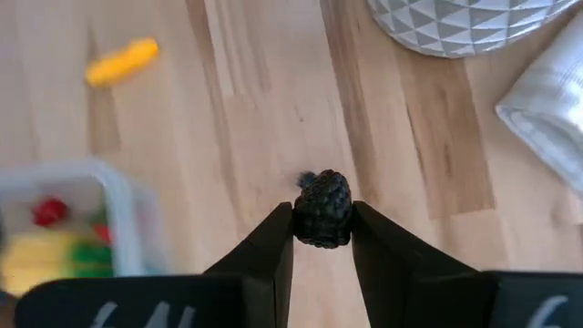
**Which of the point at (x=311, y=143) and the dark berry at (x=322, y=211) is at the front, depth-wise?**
dark berry at (x=322, y=211)

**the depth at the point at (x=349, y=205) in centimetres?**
10.2

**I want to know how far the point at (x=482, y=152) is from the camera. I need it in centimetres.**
20.1

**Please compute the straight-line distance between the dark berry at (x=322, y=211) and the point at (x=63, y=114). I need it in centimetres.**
26.8

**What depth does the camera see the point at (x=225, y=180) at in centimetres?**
23.0

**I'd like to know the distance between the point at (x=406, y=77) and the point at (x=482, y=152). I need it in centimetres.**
7.3

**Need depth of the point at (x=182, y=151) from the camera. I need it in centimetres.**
23.6

